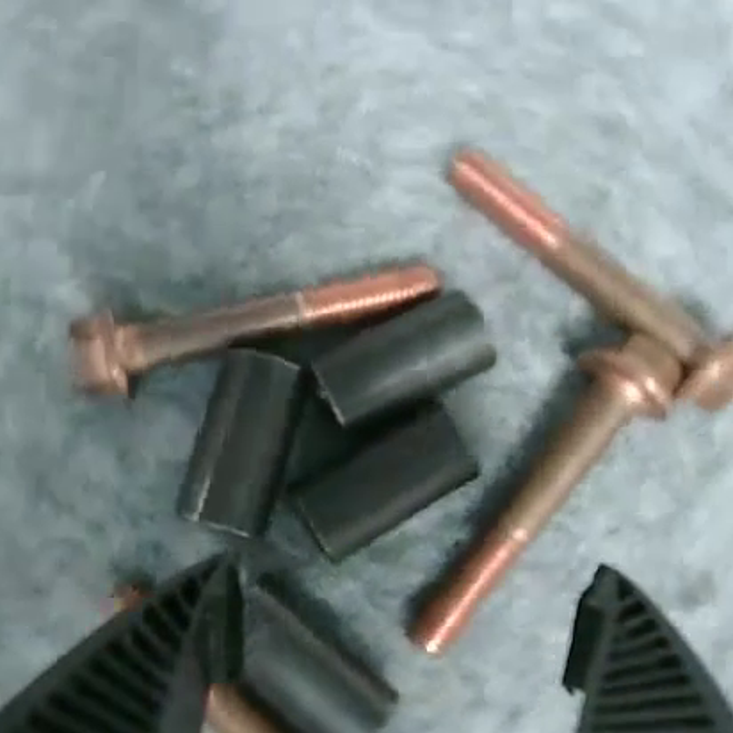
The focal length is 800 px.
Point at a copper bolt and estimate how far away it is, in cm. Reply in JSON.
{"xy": [112, 351], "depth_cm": 15.1}
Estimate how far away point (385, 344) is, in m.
0.15
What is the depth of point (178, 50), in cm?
17.4
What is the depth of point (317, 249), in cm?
16.9
